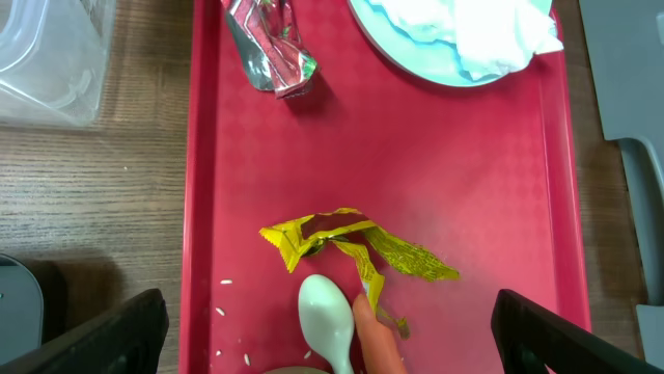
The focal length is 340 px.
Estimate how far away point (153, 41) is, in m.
0.211
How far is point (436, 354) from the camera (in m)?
0.240
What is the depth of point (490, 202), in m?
0.270
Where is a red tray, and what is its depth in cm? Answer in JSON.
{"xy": [446, 159], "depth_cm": 26.2}
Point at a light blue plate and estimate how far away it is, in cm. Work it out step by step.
Location: (430, 58)
Endpoints: (356, 18), (481, 85)
Size in pixels = √((481 − 356)² + (85 − 18)²) = 142 px
Physical size ≈ 10.8 cm
Distance = focal length × physical size / size in pixels = 340 × 10.8 / 142 = 25.9 cm
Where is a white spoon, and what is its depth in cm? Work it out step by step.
Location: (326, 313)
Endpoints: (301, 324), (353, 324)
Size in pixels = 353 − 301 = 52 px
Physical size ≈ 3.3 cm
Distance = focal length × physical size / size in pixels = 340 × 3.3 / 52 = 21.6 cm
